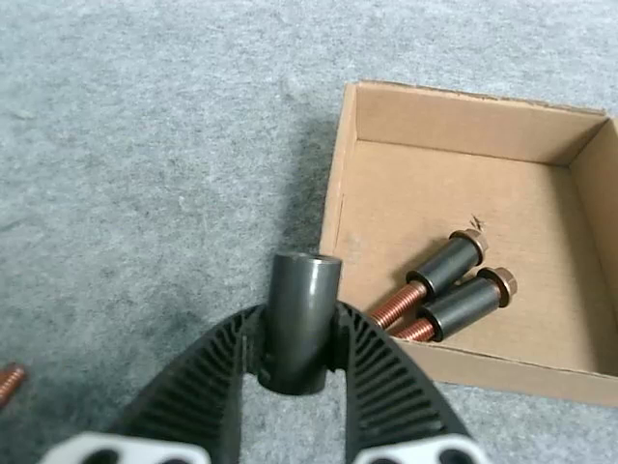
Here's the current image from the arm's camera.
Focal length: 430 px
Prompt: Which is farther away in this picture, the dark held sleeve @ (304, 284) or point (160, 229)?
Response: point (160, 229)

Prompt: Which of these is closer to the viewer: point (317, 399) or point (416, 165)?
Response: point (317, 399)

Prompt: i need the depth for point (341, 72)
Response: 12.5 in

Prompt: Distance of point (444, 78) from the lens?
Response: 12.7 in

